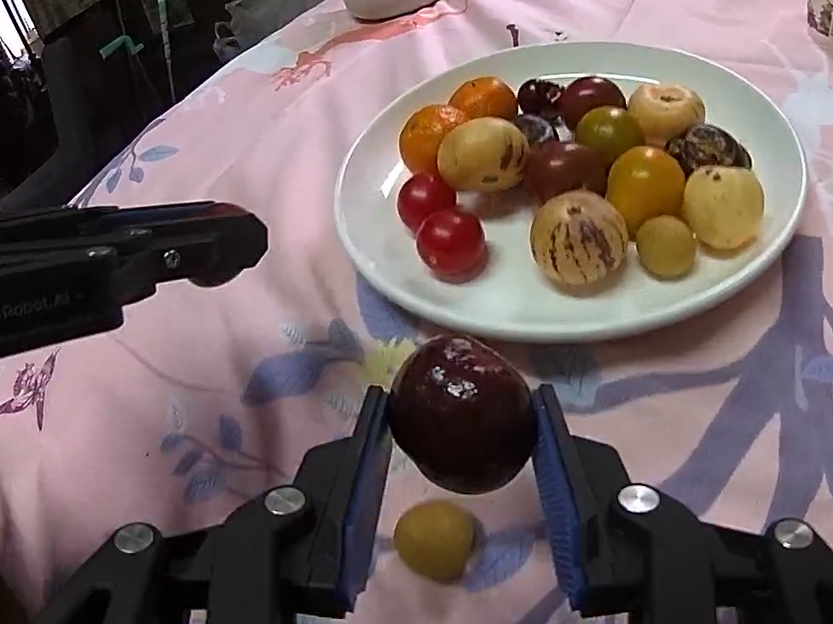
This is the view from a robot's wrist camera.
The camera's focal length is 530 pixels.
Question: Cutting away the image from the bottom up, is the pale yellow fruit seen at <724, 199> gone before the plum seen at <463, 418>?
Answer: no

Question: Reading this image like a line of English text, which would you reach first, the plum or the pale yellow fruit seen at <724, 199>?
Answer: the plum

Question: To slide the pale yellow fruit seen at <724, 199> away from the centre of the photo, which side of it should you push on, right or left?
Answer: left

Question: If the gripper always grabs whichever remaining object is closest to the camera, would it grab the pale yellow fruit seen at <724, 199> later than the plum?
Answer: yes

